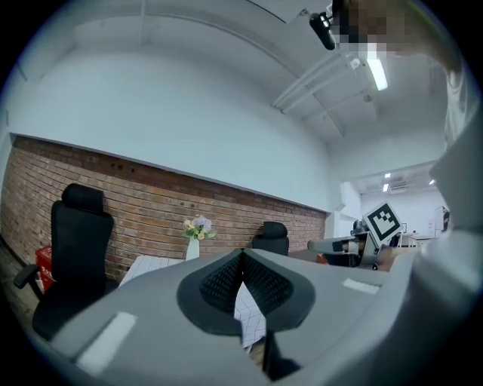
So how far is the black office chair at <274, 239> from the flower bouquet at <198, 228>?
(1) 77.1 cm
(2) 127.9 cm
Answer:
1
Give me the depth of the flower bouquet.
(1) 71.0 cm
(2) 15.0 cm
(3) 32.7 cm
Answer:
1
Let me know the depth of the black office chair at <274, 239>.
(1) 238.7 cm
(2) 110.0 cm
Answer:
2
